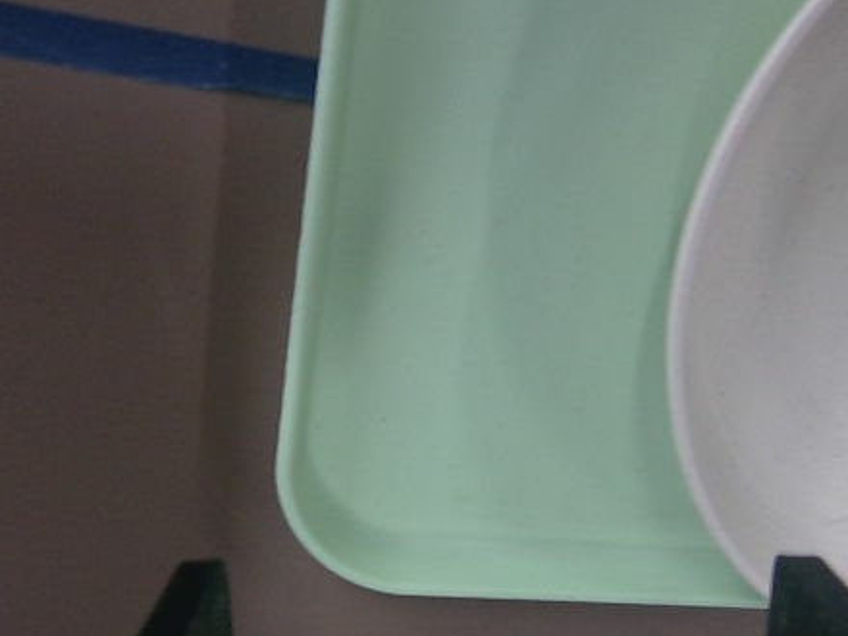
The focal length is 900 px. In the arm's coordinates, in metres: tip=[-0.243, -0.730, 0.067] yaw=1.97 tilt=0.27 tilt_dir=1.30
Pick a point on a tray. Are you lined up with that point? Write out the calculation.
Tray: at (538, 68)
Spot straight below the gripper: (429, 432)
Offset right in the picture ≈ 0.026 m
Offset up in the picture ≈ 0.082 m
Picture right, in the arm's axes = (cos(yaw), sin(yaw)) = (cos(1.97), sin(1.97)) = (-0.389, 0.921)
Picture up, in the arm's axes = (-sin(yaw), cos(yaw)) = (-0.921, -0.389)
Move = offset right * picture right + offset up * picture up = 0.026 * (-0.389, 0.921) + 0.082 * (-0.921, -0.389) = (-0.086, -0.008) m
Goal = tip + move = (-0.243, -0.730) + (-0.086, -0.008) = (-0.329, -0.738) m
Distance to move = sqrt((-0.086)^2 + (-0.008)^2) = 0.086 m
Lined up (within 0.02 m)? 0.086 >= 0.02, so no
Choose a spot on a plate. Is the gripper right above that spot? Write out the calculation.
Plate: at (847, 276)
Spot straight below the gripper: (429, 432)
Offset right in the picture ≈ 0.105 m
Offset up in the picture ≈ 0.032 m
Picture right, in the arm's axes = (cos(yaw), sin(yaw)) = (cos(1.97), sin(1.97)) = (-0.389, 0.921)
Picture up, in the arm's axes = (-sin(yaw), cos(yaw)) = (-0.921, -0.389)
Move = offset right * picture right + offset up * picture up = 0.105 * (-0.389, 0.921) + 0.032 * (-0.921, -0.389) = (-0.070, 0.084) m
Goal = tip + move = (-0.243, -0.730) + (-0.070, 0.084) = (-0.313, -0.646) m
Distance to move = sqrt((-0.070)^2 + 0.084^2) = 0.109 m
Lined up (within 0.02 m)? 0.109 >= 0.02, so no
